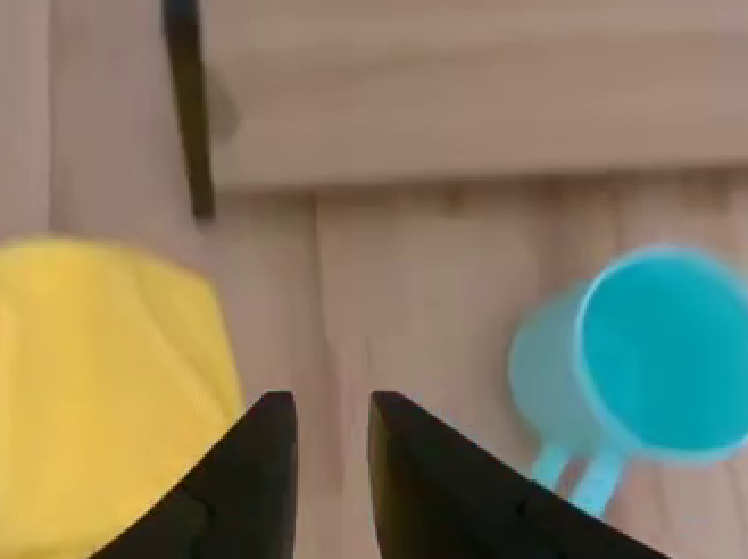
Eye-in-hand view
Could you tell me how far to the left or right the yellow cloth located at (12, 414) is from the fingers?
121 mm to the left

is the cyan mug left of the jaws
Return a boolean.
False

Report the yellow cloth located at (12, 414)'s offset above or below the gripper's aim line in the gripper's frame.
103 mm down

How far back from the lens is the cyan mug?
Approx. 376 mm

